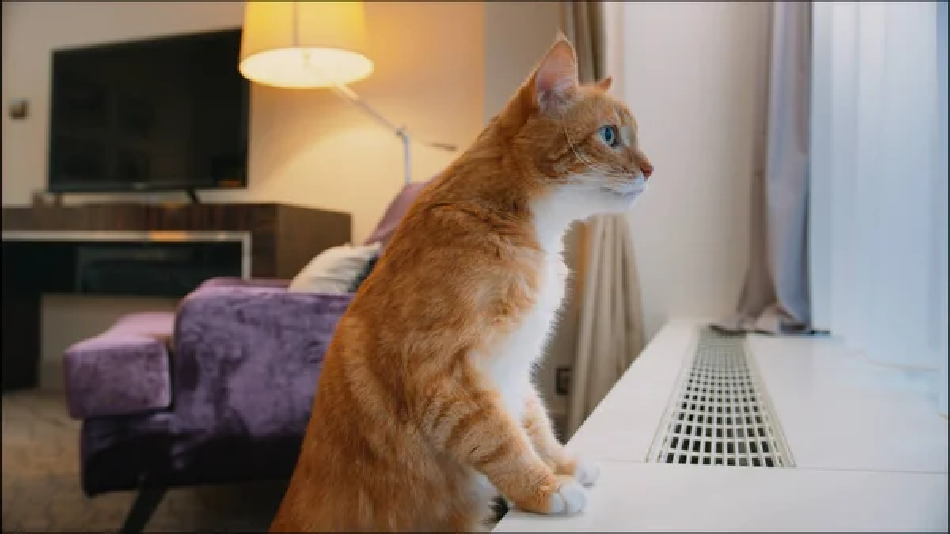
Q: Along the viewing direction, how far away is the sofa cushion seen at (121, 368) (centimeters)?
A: 265.9 centimeters
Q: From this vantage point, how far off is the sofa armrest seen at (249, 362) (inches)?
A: 101.6 inches
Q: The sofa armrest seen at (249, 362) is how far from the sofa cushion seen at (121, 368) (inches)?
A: 16.6 inches
